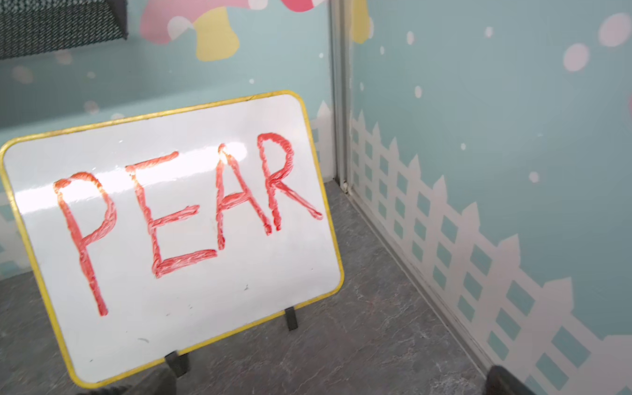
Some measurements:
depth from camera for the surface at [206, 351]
Roughly 17.0 in from the viewpoint.
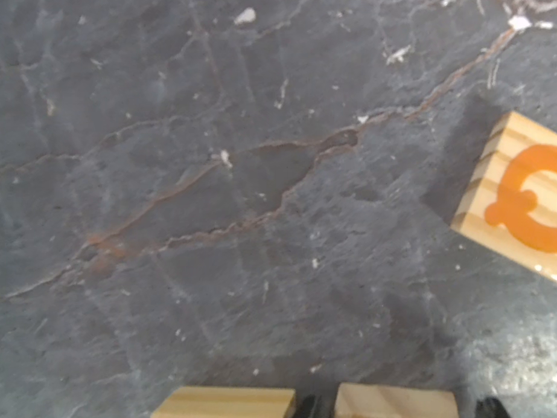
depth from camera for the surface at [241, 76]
Roughly 4.4 in from the viewpoint.
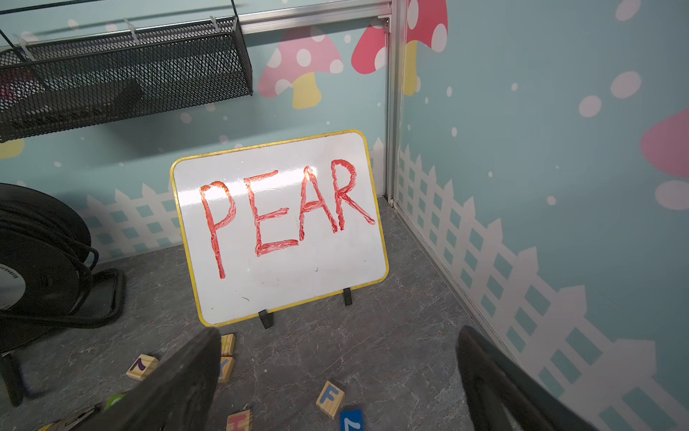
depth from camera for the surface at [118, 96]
Roughly 14.4 in from the viewpoint.
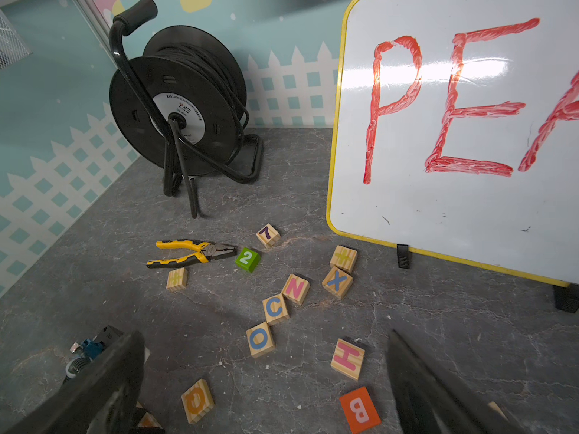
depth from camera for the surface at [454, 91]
Roughly 11.1 in from the viewpoint.
